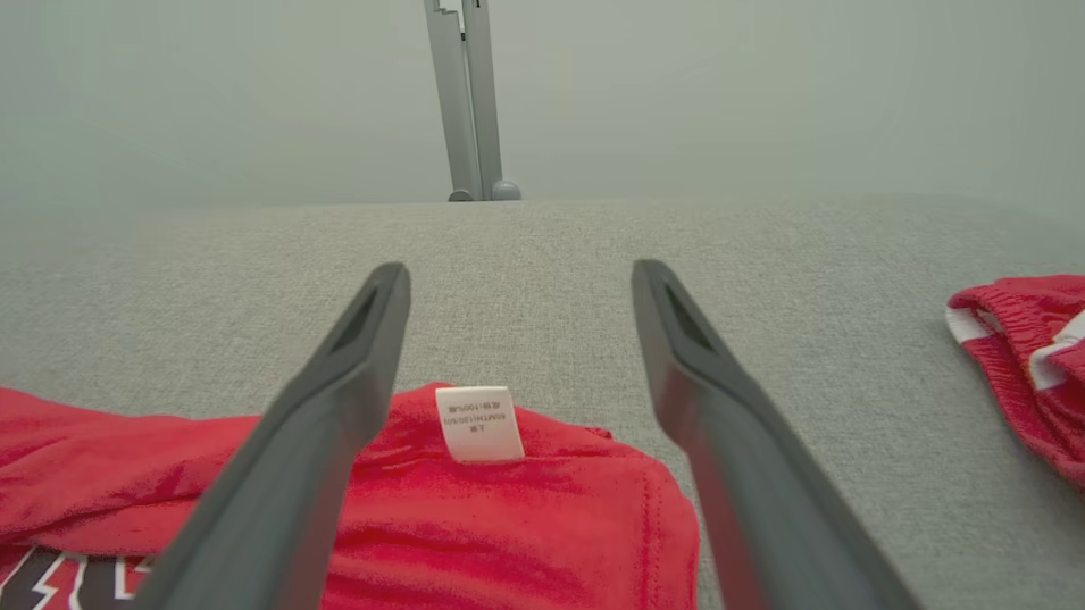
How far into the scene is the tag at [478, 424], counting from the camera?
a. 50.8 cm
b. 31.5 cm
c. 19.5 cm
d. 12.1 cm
c. 19.5 cm
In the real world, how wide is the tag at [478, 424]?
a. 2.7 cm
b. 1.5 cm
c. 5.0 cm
a. 2.7 cm
